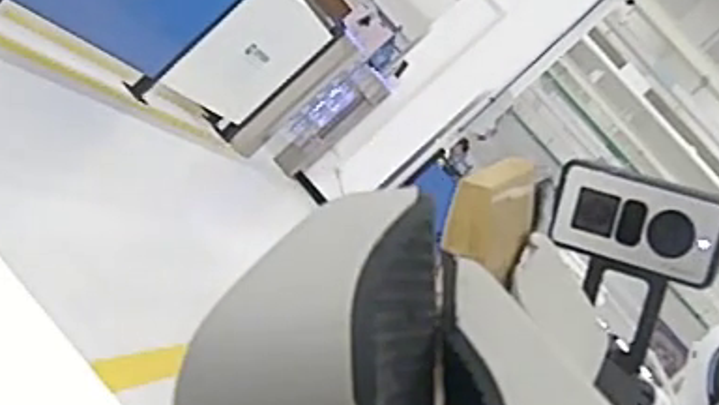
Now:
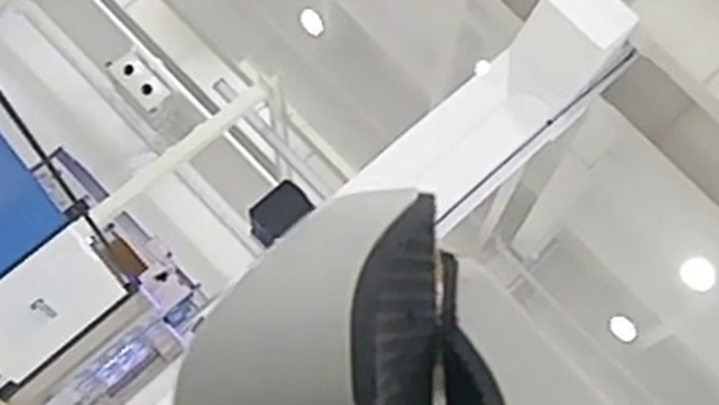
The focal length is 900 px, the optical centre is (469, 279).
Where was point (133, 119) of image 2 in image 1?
out of view
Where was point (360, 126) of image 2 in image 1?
out of view
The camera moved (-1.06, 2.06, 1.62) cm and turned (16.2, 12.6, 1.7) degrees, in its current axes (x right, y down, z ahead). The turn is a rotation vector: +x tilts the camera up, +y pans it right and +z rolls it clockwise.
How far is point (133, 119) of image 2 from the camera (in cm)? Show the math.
In image 1: out of view, so can't triangulate
Depth by eye ≈ 706.7 cm
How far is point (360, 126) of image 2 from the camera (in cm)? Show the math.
In image 1: out of view, so can't triangulate
Depth by eye ≈ 746.8 cm
